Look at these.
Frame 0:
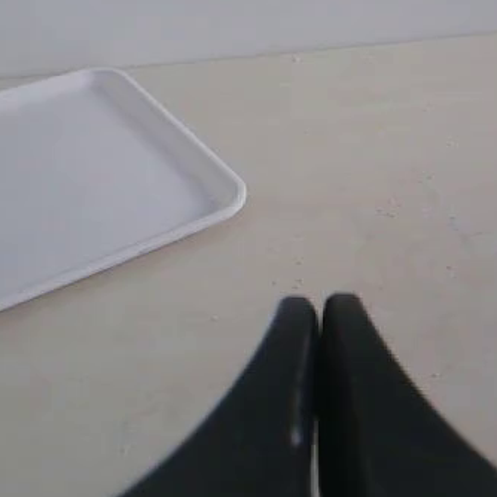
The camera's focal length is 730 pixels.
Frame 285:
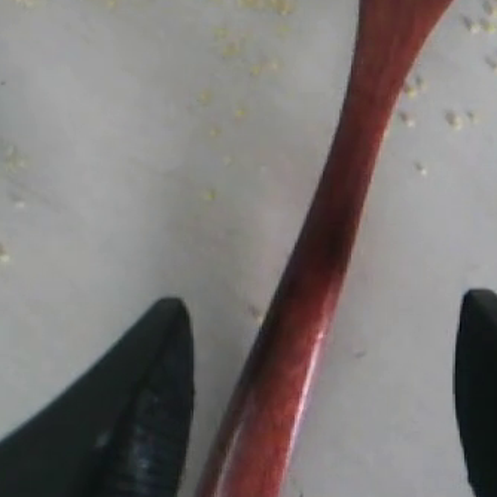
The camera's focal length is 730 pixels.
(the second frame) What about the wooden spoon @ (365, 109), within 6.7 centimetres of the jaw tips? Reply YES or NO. YES
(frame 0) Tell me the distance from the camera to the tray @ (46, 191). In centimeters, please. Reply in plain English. Roughly 49.9 centimetres from the viewpoint.
